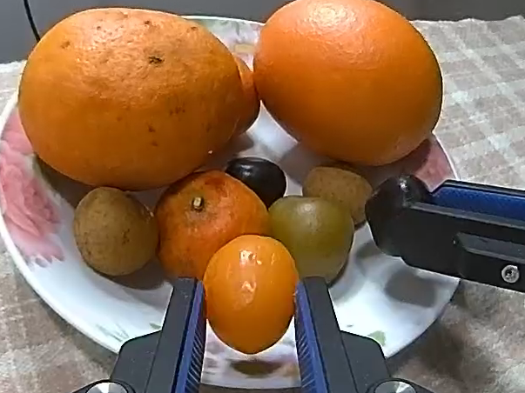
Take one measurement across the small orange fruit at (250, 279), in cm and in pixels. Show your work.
Real size ≈ 2.8 cm
Edge pixels: (239, 350), (258, 235)
Size in pixels = √((258 - 239)² + (350 - 235)²) = 117 px
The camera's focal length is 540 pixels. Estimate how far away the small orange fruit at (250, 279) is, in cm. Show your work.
Depth = focal length × real size / size in pixels = 540 × 2.8 / 117 = 12.9 cm
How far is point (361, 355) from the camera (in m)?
0.093
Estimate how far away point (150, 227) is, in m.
0.158
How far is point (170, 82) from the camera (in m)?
0.150
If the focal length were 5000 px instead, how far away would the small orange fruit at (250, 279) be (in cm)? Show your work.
Depth = focal length × real size / size in pixels = 5000 × 2.8 / 117 = 119.7 cm
